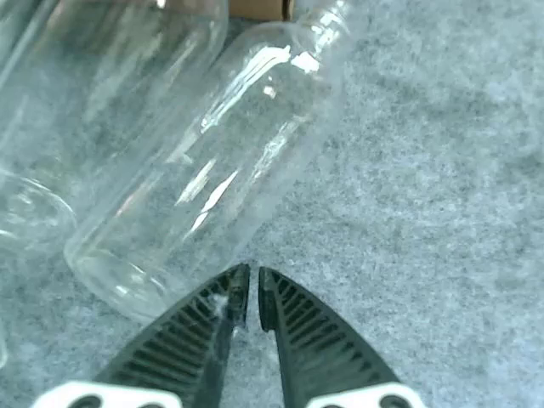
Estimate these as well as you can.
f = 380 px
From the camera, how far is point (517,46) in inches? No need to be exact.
6 in
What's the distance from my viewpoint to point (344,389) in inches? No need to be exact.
3 in
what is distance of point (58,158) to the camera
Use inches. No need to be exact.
6 in
